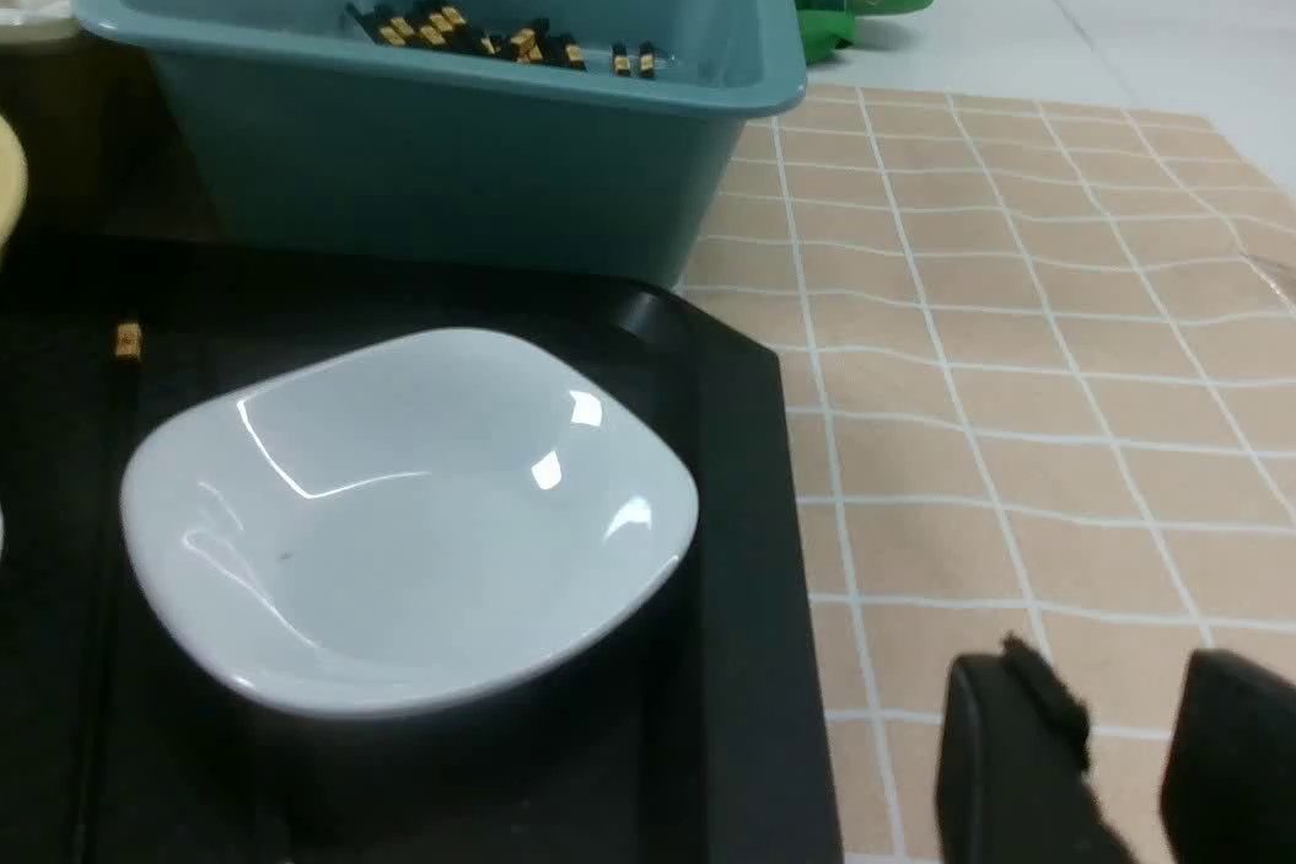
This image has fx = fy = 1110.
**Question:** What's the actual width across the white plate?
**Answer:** 125mm

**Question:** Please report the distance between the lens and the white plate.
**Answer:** 296mm

